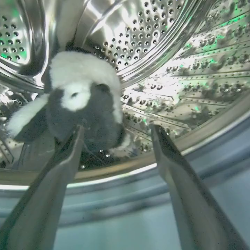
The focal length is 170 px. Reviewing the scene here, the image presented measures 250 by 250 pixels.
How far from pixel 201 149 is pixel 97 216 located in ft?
0.339

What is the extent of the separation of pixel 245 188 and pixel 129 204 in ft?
0.277

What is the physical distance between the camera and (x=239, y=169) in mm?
122

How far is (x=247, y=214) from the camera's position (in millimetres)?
108

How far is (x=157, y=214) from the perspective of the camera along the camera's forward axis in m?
0.130

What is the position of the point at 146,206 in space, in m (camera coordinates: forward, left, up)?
(0.136, -0.017, -0.064)

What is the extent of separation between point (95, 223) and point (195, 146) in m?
0.105

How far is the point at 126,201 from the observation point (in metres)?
0.142

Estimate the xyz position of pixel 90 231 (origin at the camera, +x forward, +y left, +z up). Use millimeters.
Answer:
(129, 27, -81)

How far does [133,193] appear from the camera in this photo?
0.145 m

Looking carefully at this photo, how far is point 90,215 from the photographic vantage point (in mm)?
137

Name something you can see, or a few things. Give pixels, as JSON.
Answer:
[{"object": "plush laundry", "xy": [81, 97]}]

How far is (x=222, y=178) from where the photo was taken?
0.127 metres

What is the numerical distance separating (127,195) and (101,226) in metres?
0.031

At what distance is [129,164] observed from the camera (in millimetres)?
164
